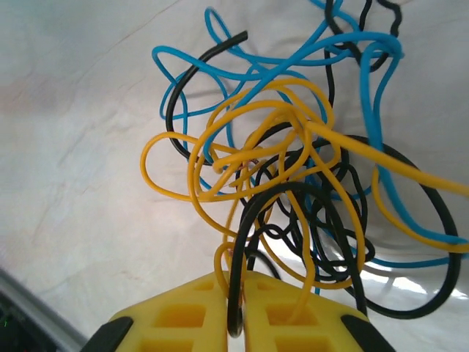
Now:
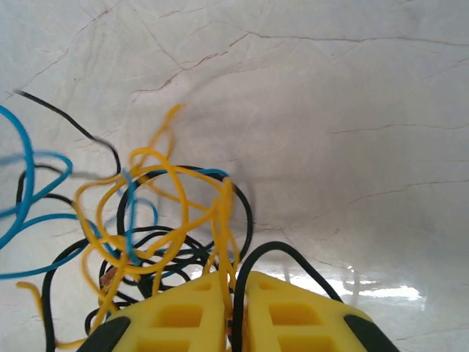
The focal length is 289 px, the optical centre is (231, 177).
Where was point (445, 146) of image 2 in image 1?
out of view
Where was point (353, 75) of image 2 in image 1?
out of view
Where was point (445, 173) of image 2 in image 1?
out of view
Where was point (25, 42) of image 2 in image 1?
out of view
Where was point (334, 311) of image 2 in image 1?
on the gripper
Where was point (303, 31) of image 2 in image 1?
out of view
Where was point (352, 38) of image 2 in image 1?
out of view
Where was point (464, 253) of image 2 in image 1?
out of view
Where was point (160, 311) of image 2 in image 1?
on the gripper
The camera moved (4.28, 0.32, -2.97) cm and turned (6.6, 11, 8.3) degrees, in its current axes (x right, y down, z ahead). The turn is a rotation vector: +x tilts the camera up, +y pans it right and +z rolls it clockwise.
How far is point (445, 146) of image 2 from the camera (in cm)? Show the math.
Same point in image 1: out of view, so can't triangulate
Estimated depth ≈ 10.0 cm
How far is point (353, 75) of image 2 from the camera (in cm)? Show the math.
Same point in image 1: out of view, so can't triangulate
Estimated depth ≈ 10.9 cm
